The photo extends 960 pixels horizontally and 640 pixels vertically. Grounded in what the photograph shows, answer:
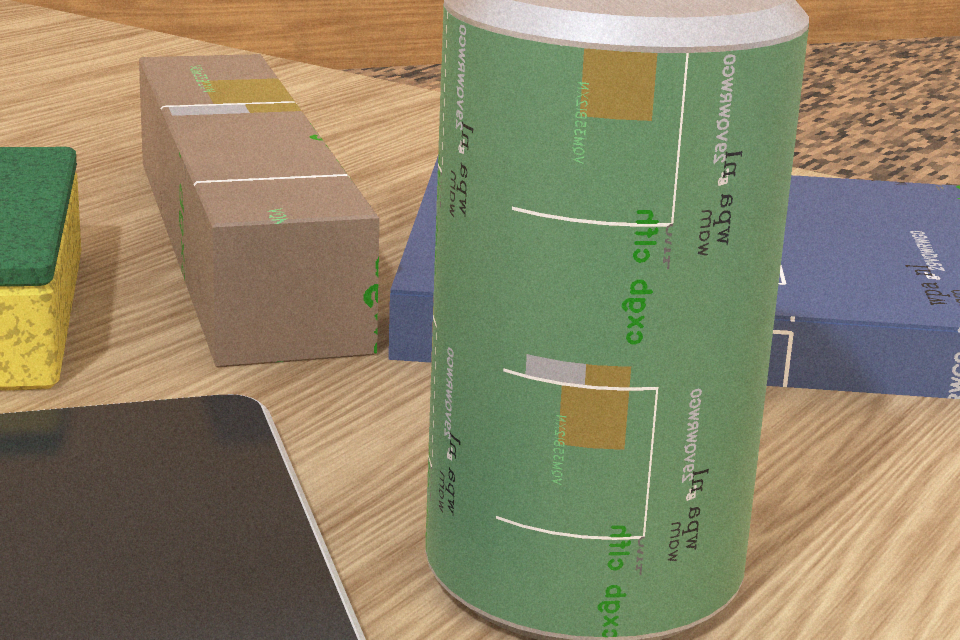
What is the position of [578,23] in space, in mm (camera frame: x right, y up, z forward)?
(16, 49, 272)

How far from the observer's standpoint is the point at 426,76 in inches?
125.93

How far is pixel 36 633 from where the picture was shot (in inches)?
11.78

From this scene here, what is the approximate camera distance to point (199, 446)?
0.371 meters

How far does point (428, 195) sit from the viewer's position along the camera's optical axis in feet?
1.669

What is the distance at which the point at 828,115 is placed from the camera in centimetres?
305.1

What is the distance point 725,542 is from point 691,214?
0.233 ft

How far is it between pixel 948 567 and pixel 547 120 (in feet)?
0.472

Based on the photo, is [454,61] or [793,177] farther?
[793,177]

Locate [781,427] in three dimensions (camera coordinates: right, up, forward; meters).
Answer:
(0.075, -0.027, 0.412)

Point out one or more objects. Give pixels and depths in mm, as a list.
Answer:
- can (605, 304): 286 mm

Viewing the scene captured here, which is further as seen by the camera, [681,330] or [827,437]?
[827,437]

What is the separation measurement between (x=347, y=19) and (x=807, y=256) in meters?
2.799

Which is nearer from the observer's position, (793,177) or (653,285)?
(653,285)

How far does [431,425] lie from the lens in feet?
1.068

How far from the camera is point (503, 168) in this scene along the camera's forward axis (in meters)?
0.285

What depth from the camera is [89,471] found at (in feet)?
1.173

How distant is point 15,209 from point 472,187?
18.9 cm
